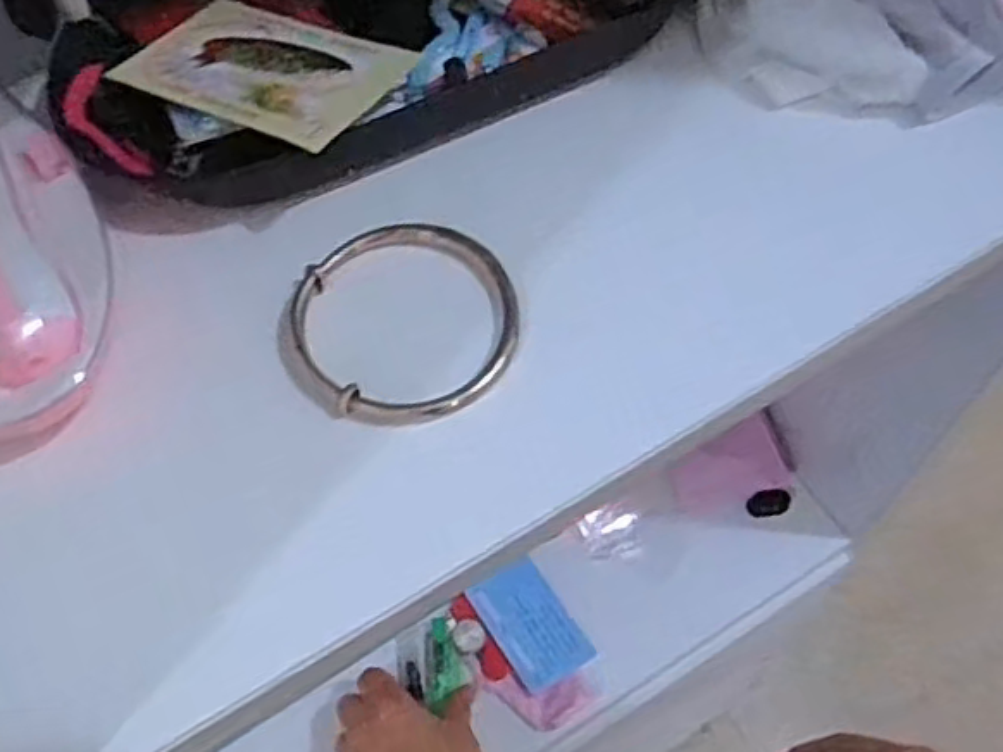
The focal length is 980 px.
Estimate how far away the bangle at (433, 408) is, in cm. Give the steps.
Edge pixels: (279, 324), (520, 324)
Physical span ≈ 7.2 cm
Span in the image = 520 - 279 = 241 px
Depth = focal length × physical span / span in the image = 980 × 7.2 / 241 = 29.3 cm
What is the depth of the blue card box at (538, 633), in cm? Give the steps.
Edge pixels: (496, 572), (567, 678)
Physical span ≈ 8.6 cm
Span in the image = √((567 - 496)² + (678 - 572)²) = 128 px
Depth = focal length × physical span / span in the image = 980 × 8.6 / 128 = 65.8 cm
